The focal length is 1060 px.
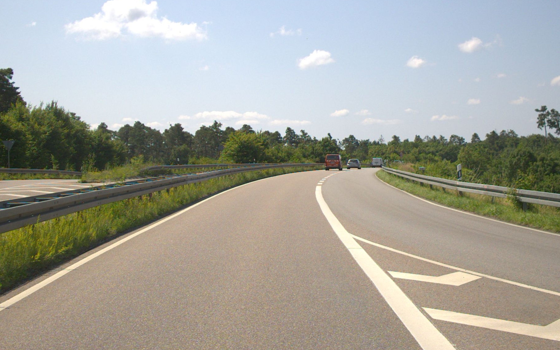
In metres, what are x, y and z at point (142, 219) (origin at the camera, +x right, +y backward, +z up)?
(-2.99, -23.03, -0.96)

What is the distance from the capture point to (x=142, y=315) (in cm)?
983

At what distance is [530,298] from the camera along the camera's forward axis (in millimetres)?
11309

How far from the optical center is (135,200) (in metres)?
23.3

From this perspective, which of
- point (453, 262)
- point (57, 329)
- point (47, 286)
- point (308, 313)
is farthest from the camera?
point (453, 262)

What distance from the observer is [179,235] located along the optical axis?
1953cm

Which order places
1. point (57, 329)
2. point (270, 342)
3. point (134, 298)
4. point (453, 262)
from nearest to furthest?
point (270, 342)
point (57, 329)
point (134, 298)
point (453, 262)

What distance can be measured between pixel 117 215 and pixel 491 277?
982cm

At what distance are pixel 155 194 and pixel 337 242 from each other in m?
10.7

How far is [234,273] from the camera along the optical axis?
13.5 m

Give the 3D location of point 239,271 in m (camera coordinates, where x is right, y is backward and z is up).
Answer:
(-0.53, -13.72, -1.24)

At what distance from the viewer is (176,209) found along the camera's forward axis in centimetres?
2851

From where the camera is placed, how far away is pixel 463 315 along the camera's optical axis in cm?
1003

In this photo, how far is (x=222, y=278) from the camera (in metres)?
12.9

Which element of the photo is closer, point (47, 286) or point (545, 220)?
point (47, 286)

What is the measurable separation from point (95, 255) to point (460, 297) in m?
6.33

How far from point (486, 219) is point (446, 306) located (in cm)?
1633

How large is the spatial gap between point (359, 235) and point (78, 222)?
219 inches

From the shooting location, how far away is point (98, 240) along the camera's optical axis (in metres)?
17.4

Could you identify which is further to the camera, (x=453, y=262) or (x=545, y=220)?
(x=545, y=220)

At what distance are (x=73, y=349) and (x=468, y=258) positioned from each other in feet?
29.5

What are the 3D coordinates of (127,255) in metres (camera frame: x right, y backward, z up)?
(-2.25, -15.63, -1.18)

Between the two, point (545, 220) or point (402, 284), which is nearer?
point (402, 284)
